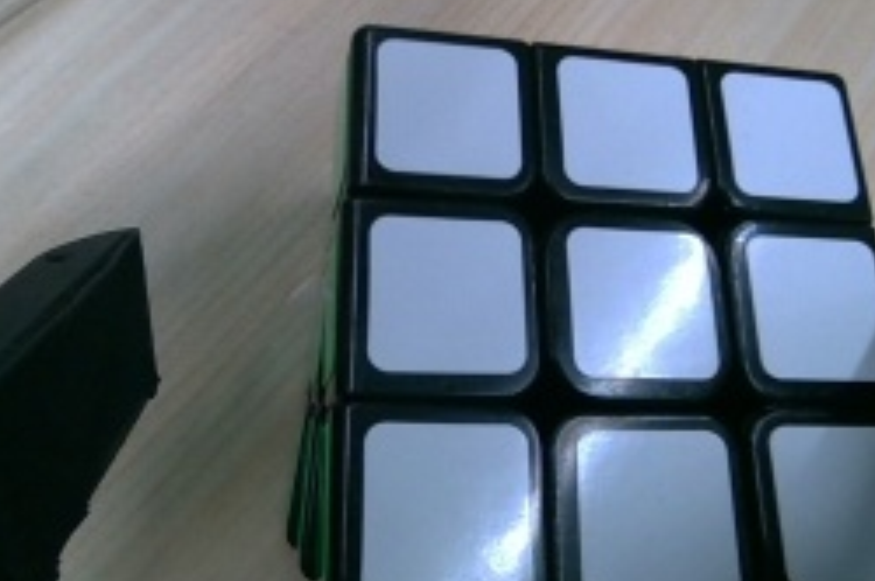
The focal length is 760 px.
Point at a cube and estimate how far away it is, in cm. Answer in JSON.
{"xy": [652, 537], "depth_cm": 6.6}
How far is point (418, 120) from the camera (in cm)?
7.4
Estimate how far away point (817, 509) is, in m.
0.069
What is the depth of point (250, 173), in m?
0.131
